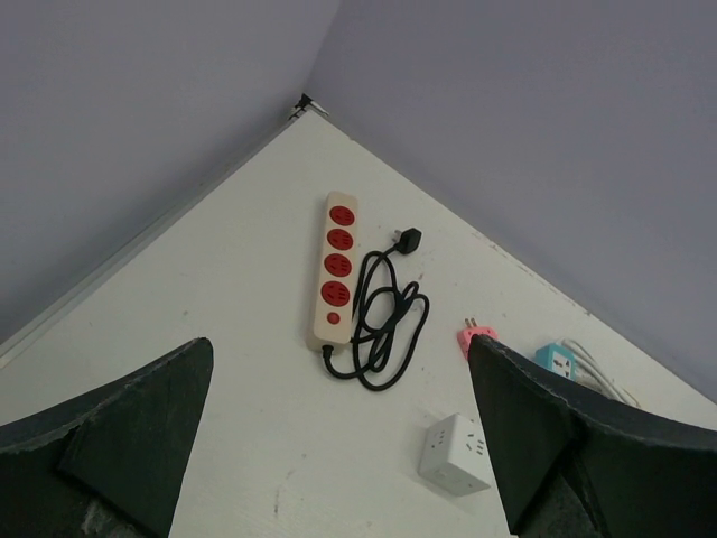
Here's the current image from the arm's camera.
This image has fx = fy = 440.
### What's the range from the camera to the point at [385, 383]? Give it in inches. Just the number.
20.5

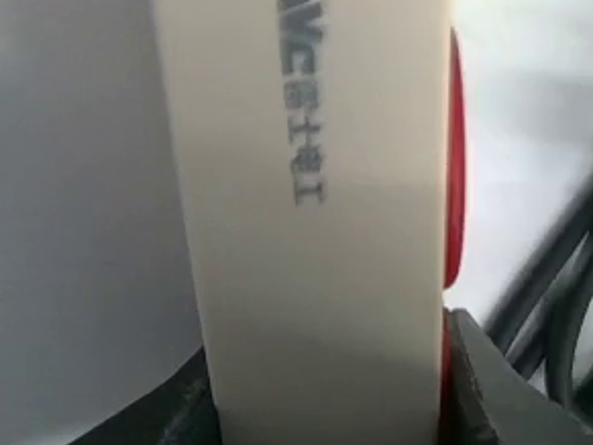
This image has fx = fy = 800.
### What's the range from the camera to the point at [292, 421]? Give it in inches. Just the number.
3.9

